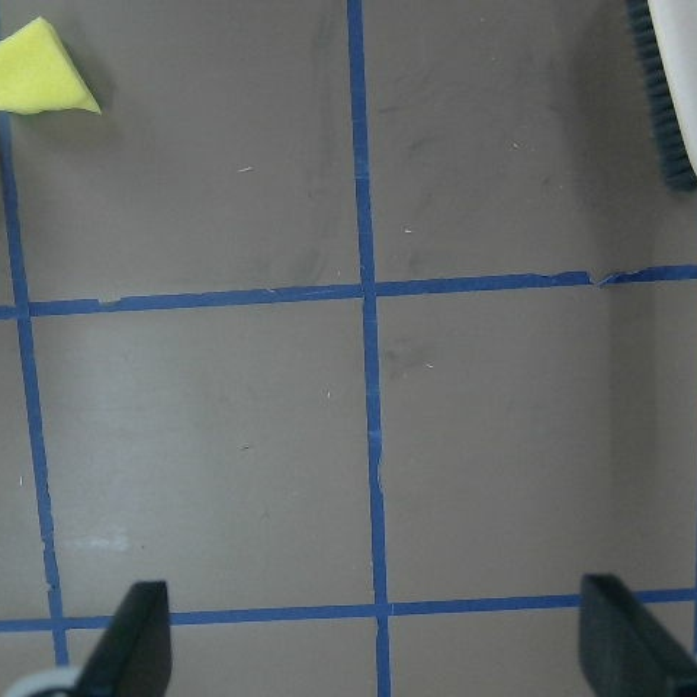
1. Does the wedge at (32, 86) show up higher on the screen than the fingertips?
yes
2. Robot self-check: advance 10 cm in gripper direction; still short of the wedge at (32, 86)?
yes
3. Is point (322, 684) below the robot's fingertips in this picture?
yes
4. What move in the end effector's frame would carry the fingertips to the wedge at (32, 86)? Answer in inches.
7.9 left, 7.9 up and 11.7 forward
